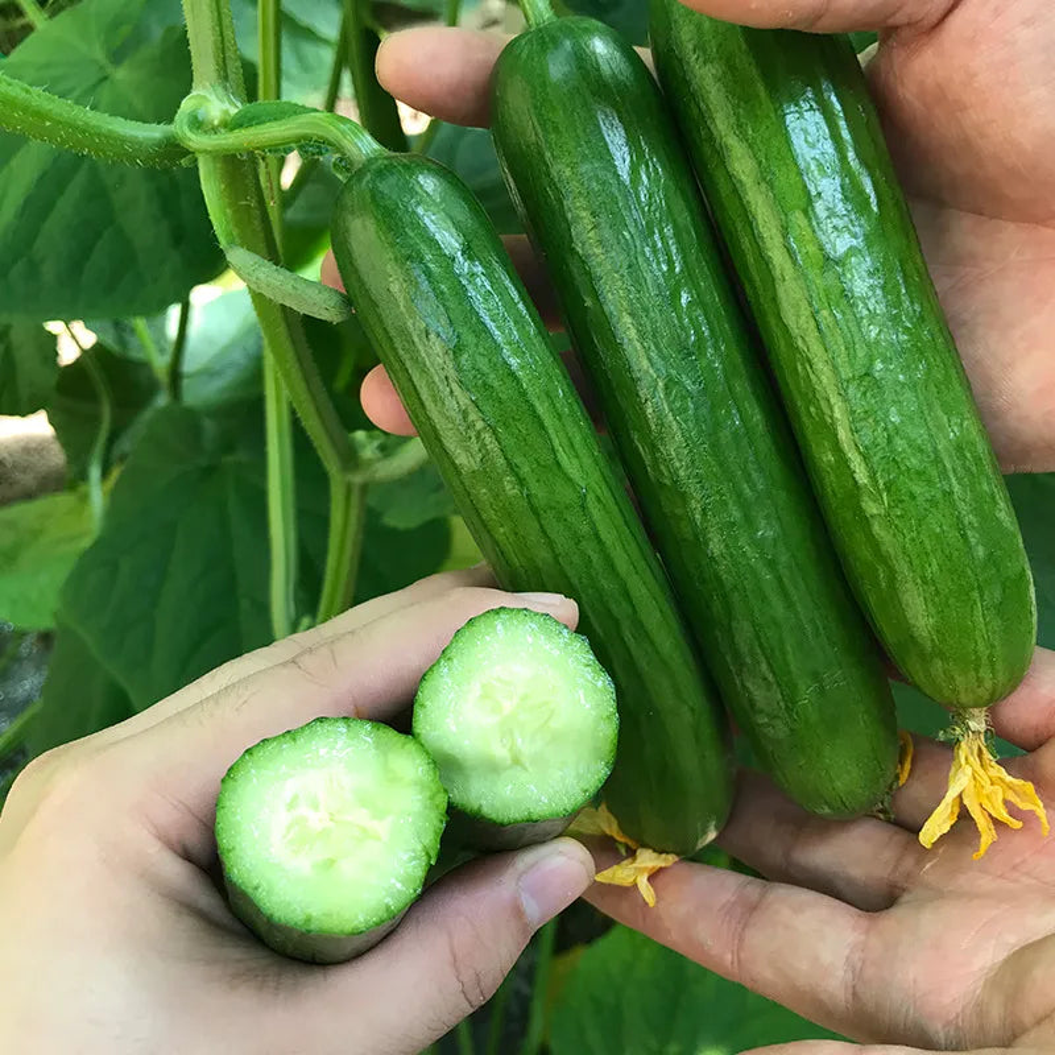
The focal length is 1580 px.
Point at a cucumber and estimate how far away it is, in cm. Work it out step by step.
Position in the image: (690, 409)
Edges: (532, 7), (855, 811)
Span in pixels = sqrt((855 - 532)^2 + (811 - 7)^2) = 866 px
Real span: about 15.9 cm
Distance = focal length * real span / span in pixels = 1580 * 15.9 / 866 = 29.0 cm
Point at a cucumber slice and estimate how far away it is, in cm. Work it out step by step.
Position in the image: (327, 836)
Edges: (269, 944), (388, 728)
Span in pixels = sqrt((388 - 269)^2 + (944 - 728)^2) = 247 px
Real span: about 3.4 cm
Distance = focal length * real span / span in pixels = 1580 * 3.4 / 247 = 21.7 cm
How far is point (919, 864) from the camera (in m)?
0.311
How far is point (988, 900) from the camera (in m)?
0.293
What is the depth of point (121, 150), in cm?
27.5
